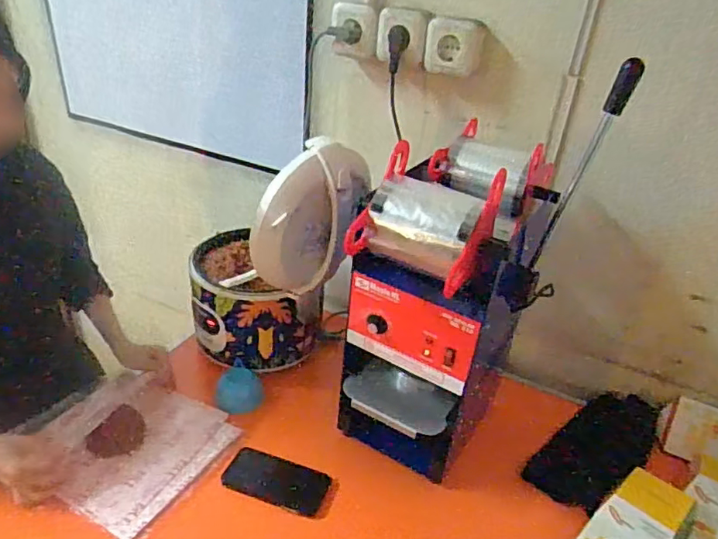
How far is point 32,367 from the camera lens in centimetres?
91.2

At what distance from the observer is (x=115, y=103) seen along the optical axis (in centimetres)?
136.6

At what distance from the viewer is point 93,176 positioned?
4.849 feet

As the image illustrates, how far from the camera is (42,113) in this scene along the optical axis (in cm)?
144.6

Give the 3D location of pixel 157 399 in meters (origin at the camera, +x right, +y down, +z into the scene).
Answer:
(-0.362, 0.236, 0.985)

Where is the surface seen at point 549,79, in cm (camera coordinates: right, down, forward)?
(30.5, -29.9, 90.7)

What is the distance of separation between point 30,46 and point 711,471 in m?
1.702

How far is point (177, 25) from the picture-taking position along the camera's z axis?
1.207 metres

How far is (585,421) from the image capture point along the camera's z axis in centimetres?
91.3

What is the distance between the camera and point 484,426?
0.909 m

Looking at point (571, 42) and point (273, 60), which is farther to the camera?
point (273, 60)

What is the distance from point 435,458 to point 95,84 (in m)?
1.173

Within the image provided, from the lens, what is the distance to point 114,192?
148.2 cm

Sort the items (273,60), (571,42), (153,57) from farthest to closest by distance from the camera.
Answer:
(153,57)
(273,60)
(571,42)

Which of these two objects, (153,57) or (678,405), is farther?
(153,57)

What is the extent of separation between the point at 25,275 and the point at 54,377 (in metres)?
0.176

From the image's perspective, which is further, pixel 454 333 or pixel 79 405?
pixel 79 405

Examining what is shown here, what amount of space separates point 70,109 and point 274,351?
34.52 inches

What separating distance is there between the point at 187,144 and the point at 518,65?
30.76 inches

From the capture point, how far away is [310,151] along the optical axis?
2.680 feet

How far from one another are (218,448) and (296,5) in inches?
31.47

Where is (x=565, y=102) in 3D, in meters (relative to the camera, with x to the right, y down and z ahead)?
(0.329, -0.262, 0.902)

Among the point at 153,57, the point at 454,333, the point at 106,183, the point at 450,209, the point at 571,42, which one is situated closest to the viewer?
the point at 450,209
